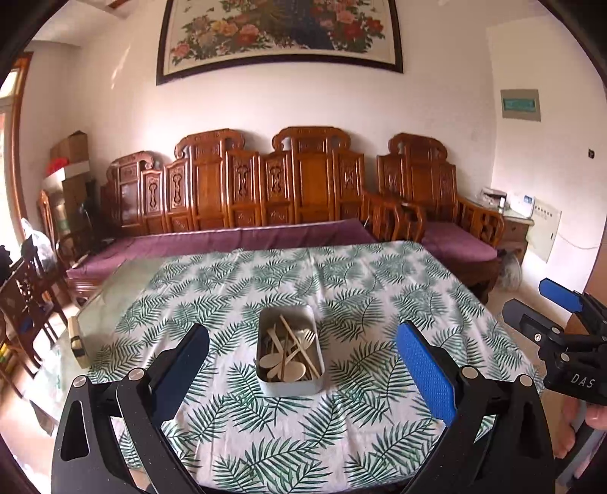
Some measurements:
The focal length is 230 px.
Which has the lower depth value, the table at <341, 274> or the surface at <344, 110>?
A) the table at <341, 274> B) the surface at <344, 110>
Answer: A) the table at <341, 274>
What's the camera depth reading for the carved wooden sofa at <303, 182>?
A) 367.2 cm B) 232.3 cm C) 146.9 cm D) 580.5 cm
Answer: C) 146.9 cm
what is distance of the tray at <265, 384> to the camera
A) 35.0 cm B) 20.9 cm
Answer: A) 35.0 cm
